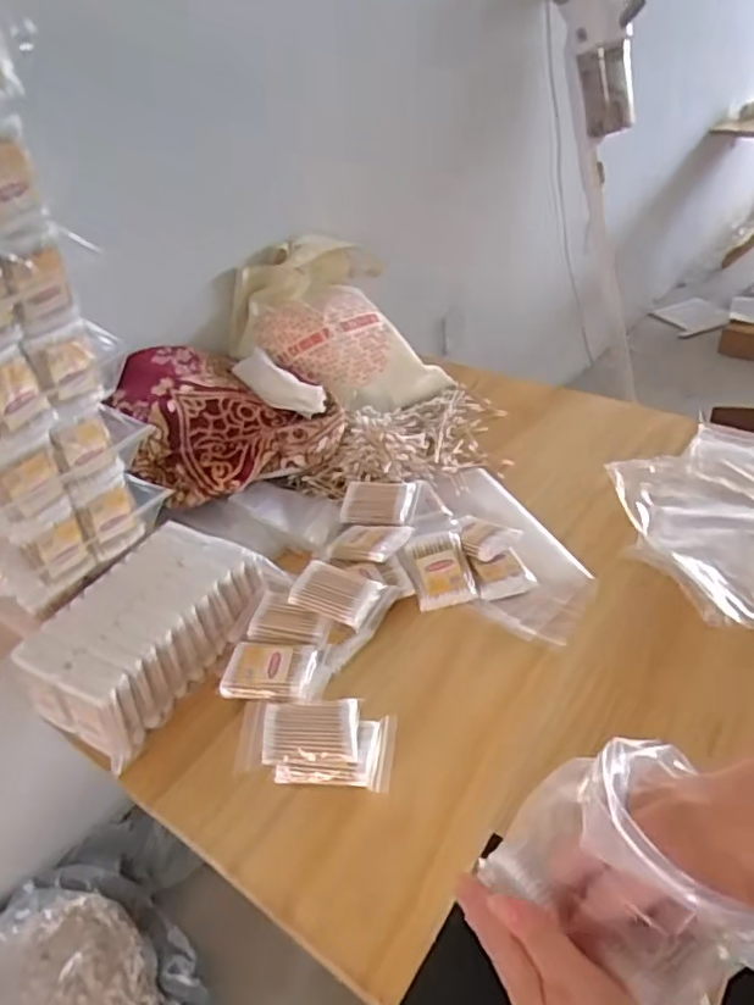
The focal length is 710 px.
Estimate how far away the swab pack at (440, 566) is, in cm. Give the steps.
Endpoints: (425, 533), (450, 607)
Actual span ≈ 7.8 cm
Apparent span = √((450 - 425)² + (607 - 533)²) = 78 px
Distance = focal length × actual span / apparent span = 710 × 7.8 / 78 = 71.0 cm
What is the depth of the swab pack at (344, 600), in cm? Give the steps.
Endpoints: (297, 578), (374, 609)
Actual span ≈ 7.9 cm
Apparent span = √((374 - 297)² + (609 - 578)²) = 83 px
Distance = focal length × actual span / apparent span = 710 × 7.9 / 83 = 67.6 cm
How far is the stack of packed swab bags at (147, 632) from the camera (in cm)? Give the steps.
Endpoints: (220, 538), (56, 728)
Actual span ≈ 23.2 cm
Apparent span = √((220 - 56)² + (728 - 538)²) = 251 px
Distance = focal length × actual span / apparent span = 710 × 23.2 / 251 = 65.6 cm
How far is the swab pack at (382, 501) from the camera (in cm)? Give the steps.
Endpoints: (341, 504), (413, 504)
Actual span ≈ 8.3 cm
Apparent span = 413 - 341 = 72 px
Distance = focal length × actual span / apparent span = 710 × 8.3 / 72 = 81.8 cm
